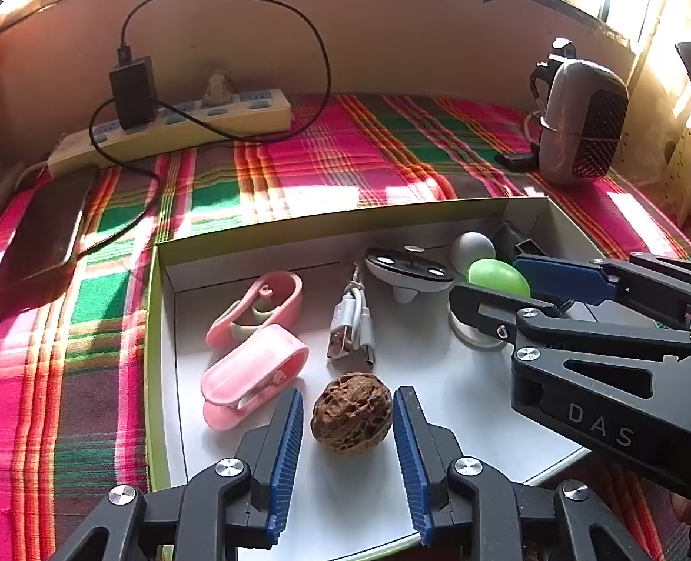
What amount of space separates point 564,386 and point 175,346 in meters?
0.158

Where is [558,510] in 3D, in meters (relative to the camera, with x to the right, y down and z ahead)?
(0.047, 0.049, 0.058)

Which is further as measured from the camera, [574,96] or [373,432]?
[574,96]

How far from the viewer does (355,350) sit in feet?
0.533

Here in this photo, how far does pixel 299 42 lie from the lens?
37.7 centimetres

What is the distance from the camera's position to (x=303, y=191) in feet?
0.820

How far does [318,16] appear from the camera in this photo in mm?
356

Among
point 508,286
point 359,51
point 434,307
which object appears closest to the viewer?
point 508,286

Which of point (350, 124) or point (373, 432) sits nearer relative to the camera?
point (373, 432)

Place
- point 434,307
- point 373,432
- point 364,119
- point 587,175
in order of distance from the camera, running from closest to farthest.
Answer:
point 373,432 → point 434,307 → point 587,175 → point 364,119

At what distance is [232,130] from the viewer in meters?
0.313

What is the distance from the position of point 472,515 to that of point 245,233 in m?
0.149

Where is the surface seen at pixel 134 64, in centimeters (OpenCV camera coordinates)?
(-19.5, -20.6, 25.2)

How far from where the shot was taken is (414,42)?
406 millimetres

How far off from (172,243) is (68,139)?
0.293 metres

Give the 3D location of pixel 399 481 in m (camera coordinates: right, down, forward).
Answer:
(0.021, 0.077, 0.123)

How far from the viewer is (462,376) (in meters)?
0.158

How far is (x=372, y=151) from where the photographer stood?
31.1 cm

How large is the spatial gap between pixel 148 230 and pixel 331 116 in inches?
9.50

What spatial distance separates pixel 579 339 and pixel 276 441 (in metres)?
0.093

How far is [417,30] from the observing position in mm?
393

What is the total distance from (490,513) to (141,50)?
1.631 feet

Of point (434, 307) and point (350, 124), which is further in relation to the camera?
point (350, 124)
